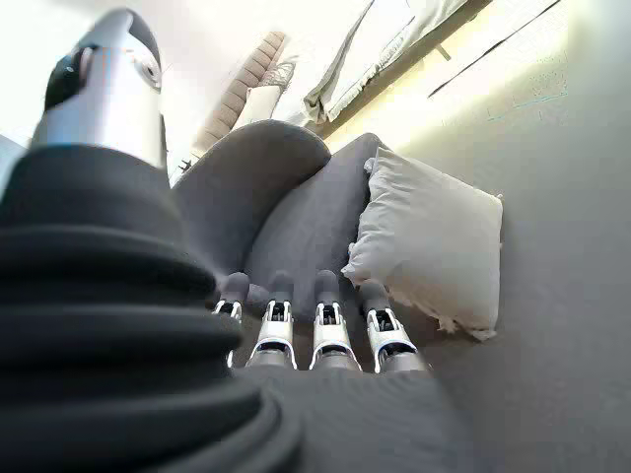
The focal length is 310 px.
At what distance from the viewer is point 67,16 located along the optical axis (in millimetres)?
927

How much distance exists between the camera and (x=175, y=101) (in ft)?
4.011

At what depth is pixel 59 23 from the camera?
0.921m
